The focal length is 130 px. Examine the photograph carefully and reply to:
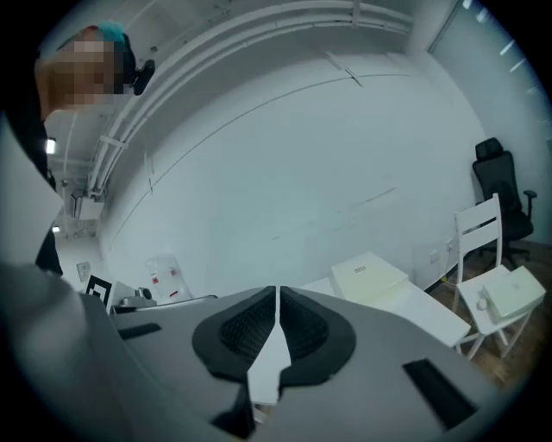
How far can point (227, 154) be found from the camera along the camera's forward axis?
954 mm

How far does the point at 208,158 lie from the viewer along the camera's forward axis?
0.990 metres

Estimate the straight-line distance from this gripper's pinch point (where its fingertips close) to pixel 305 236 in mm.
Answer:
798

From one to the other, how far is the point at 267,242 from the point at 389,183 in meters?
0.974

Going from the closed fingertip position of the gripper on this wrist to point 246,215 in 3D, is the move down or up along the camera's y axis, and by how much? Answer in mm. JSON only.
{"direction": "up", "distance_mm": 85}

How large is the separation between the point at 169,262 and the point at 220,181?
3.320 feet

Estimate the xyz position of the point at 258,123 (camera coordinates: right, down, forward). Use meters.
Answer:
(-0.150, -0.759, 0.890)

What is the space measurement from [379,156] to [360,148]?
15.9 cm

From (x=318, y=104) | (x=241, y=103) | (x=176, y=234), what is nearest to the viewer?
(x=318, y=104)

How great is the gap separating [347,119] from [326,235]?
878mm

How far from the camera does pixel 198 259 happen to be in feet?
3.484

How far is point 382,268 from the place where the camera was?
460mm

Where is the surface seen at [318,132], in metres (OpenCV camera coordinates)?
(0.298, -0.629, 0.813)

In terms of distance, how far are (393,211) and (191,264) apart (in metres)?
1.758

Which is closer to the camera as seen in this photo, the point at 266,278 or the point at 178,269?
the point at 266,278

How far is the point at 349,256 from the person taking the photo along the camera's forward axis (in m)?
0.823

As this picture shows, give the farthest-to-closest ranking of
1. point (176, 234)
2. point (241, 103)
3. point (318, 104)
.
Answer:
point (176, 234) → point (241, 103) → point (318, 104)

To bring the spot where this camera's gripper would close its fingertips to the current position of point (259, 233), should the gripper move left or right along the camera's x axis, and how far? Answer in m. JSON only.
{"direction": "left", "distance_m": 0.125}

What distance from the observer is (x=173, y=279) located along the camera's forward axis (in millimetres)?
1053

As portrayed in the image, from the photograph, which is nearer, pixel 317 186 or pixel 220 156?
pixel 317 186

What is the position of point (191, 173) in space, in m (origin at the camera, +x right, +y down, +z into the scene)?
(-0.794, -0.430, 1.035)

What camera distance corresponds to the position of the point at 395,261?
75.1 centimetres

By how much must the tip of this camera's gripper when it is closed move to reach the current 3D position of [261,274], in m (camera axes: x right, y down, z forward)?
(-0.112, 0.370, 0.843)

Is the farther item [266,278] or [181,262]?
[181,262]

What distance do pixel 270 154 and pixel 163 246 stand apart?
1.471 m

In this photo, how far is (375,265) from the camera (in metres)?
0.502

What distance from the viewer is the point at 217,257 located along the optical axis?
3.339 feet
